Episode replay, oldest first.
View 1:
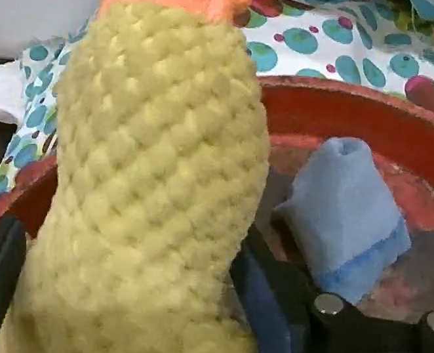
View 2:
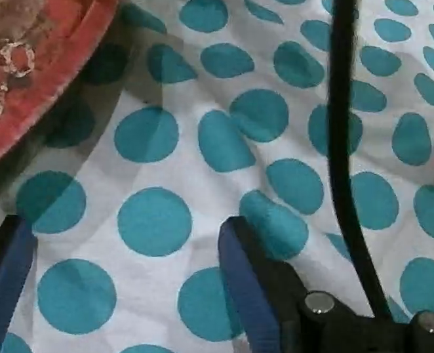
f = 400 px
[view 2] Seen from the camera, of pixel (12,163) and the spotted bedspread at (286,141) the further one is the spotted bedspread at (286,141).
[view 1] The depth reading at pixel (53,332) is 89 mm.
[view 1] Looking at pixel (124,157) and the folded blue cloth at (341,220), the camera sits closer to pixel (124,157).
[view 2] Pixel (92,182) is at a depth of 131 mm.
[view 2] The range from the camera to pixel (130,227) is 126 mm.
